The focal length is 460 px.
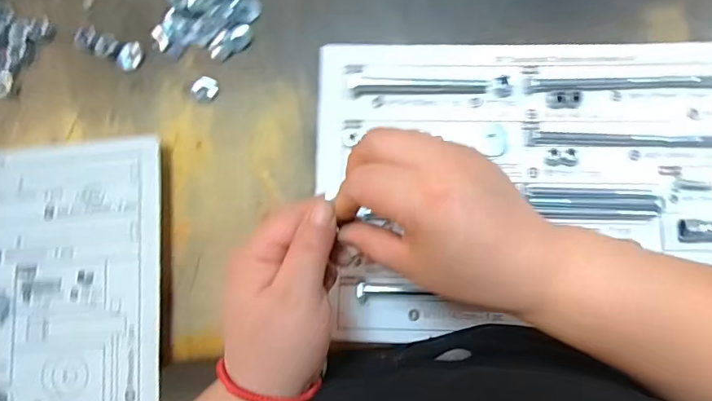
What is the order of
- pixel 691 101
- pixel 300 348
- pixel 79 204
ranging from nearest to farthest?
pixel 300 348 → pixel 691 101 → pixel 79 204

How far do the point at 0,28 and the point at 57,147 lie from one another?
0.386 ft

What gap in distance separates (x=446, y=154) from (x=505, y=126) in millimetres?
167

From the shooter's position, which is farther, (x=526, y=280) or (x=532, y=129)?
(x=532, y=129)

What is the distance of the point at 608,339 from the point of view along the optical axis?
22.2cm

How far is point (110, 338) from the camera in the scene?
0.378m

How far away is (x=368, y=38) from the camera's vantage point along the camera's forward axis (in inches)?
15.18

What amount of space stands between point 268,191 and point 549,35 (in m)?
0.271

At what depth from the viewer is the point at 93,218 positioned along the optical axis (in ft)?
1.278

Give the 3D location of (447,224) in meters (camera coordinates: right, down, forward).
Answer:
(0.043, 0.011, 0.208)

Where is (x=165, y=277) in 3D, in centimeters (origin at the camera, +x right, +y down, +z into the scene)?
(-15.0, 6.1, 38.3)

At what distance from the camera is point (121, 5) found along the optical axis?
41.6 cm

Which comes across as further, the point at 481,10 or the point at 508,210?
the point at 481,10

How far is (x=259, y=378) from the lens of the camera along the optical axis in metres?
0.253

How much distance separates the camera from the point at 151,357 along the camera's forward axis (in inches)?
14.40

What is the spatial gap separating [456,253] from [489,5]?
26.1 cm

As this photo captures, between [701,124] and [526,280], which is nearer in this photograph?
[526,280]

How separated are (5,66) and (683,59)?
57.1 cm

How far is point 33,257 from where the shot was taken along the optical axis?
400 mm

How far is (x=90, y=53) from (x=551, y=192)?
40.7 centimetres

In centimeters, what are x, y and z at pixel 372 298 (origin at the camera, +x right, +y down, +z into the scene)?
(1.5, 7.6, 36.4)

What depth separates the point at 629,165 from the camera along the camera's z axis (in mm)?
351

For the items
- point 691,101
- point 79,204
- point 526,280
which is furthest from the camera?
point 79,204
